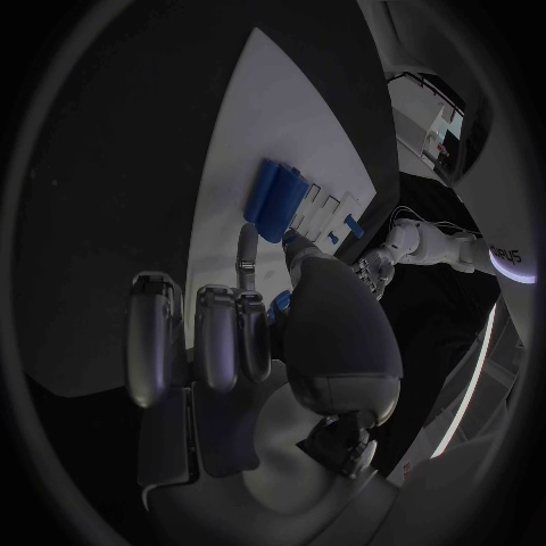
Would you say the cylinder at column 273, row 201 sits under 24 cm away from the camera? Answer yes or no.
yes
